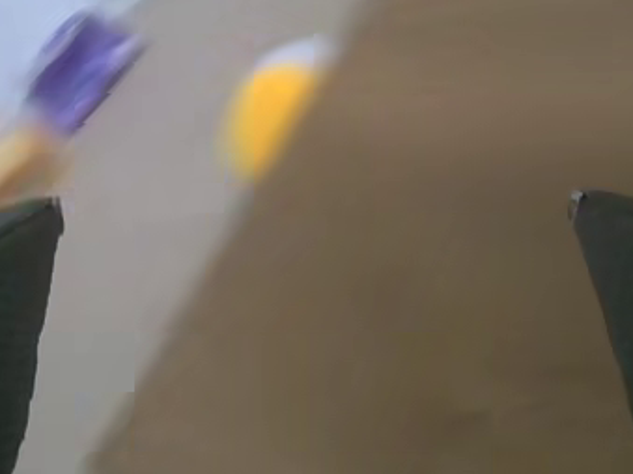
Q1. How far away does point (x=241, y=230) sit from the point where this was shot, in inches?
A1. Approximately 9 inches

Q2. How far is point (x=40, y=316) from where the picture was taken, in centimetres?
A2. Approximately 9 centimetres

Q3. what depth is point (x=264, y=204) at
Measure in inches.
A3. Approximately 9 inches

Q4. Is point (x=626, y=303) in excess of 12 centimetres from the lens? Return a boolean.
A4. False

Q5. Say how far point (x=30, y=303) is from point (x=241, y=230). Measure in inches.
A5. Approximately 6 inches

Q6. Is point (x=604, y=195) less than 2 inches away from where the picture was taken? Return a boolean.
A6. False

